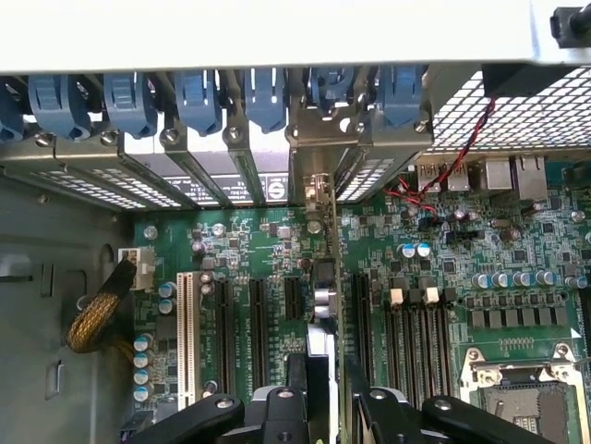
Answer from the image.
**Question:** What's the depth to the processor socket at pixel (526, 399) (cm)? Round it. Reply in plain English.
**Answer:** The camera is 22 centimeters from the processor socket at pixel (526, 399).

**Question:** The surface at (572, 146) — depth (cm)? Round it. Reply in plain English.
**Answer:** It's about 20 centimeters away.

**Question:** I need to know which is nearer the camera, the surface at (556, 294) or the surface at (369, 415). Reply in plain English.
**Answer:** The surface at (369, 415) is the nearer one.

**Question:** Between the surface at (564, 131) and the surface at (388, 109), which is nearer the lens? Reply in plain English.
**Answer:** The surface at (388, 109) is the nearer one.

**Question:** What's the length of the vector from the processor socket at pixel (526, 399) to the surface at (556, 294) (cm)? Round it. Reply in plain English.
**Answer:** 7 centimeters or so.

**Question:** How far is it from the surface at (564, 131) over to the surface at (369, 415) (cm)? Round it. Reply in plain English.
**Answer:** 17 centimeters or so.

**Question:** Does the surface at (419, 393) sit beyond the 10 centimeters mark from the camera? Answer yes or no.
**Answer:** yes

**Question:** From where this photo was taken, how far away is the surface at (132, 94) (cm)? Round it. Reply in plain English.
**Answer:** I'd estimate 10 centimeters.

